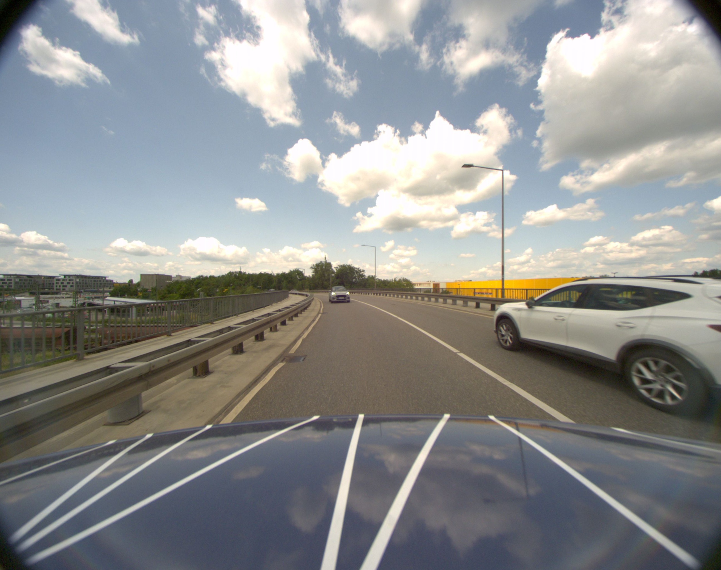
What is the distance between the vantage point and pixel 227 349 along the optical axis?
457 cm

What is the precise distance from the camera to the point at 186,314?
8.03m

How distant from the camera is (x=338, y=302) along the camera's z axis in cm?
2422

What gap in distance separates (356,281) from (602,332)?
7340 cm

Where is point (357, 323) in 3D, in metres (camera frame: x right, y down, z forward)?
(-0.20, 1.56, 10.97)

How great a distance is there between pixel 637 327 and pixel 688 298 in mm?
552

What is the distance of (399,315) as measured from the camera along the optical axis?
1347 centimetres

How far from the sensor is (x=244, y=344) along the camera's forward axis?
16.8ft

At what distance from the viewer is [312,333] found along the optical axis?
29.4ft

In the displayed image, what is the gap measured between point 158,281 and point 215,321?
53.5m

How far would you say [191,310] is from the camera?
8323 millimetres

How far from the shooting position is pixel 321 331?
9.37 metres

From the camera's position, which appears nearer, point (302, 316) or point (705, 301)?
point (705, 301)

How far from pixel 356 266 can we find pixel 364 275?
12.1ft

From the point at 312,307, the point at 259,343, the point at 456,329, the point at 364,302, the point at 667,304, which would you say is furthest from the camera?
the point at 364,302

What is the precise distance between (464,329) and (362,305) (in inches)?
489

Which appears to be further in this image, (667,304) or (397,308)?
(397,308)

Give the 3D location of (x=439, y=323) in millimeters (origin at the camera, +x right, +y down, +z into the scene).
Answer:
(3096, 1436, 10104)

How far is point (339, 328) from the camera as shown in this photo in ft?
33.4

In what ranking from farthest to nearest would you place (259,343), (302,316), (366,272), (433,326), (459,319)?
(366,272), (302,316), (459,319), (433,326), (259,343)

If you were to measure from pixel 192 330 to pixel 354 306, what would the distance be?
12.5 metres

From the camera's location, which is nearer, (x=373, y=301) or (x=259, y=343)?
(x=259, y=343)

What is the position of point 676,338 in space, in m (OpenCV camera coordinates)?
(3.33, 0.54, 2.67)
